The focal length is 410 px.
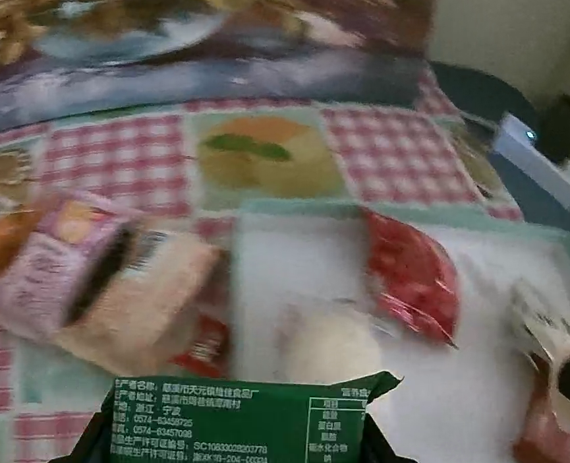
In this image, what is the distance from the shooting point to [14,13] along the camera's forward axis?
0.829 ft

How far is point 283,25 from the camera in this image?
1.074ft

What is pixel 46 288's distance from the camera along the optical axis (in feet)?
0.64

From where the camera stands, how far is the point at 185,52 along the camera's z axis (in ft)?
1.06

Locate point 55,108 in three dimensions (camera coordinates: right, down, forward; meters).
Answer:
(-0.203, -0.124, 0.320)

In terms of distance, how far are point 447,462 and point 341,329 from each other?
0.11 meters

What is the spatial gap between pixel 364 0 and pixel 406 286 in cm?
26.4

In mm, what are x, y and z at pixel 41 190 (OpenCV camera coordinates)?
(-185, -40, 274)

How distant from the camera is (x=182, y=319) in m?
0.21

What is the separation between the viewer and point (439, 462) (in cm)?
19.5

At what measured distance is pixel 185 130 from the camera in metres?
0.33

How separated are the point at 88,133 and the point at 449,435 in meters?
0.36

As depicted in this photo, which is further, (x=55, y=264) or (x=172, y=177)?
(x=172, y=177)

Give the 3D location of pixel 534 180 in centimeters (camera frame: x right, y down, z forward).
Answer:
(27.1, -6.9, 37.9)

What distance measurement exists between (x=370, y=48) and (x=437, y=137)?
10.8 cm

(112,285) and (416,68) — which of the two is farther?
(416,68)

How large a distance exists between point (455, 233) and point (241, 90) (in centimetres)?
22.1

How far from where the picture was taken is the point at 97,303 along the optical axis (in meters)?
0.19

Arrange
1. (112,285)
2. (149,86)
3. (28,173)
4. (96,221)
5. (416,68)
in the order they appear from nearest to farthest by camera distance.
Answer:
(112,285), (96,221), (28,173), (149,86), (416,68)

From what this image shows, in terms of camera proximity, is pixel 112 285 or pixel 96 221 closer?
pixel 112 285

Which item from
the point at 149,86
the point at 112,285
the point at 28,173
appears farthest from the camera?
the point at 149,86

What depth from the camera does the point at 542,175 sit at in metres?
0.37

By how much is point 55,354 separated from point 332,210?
7.74 inches
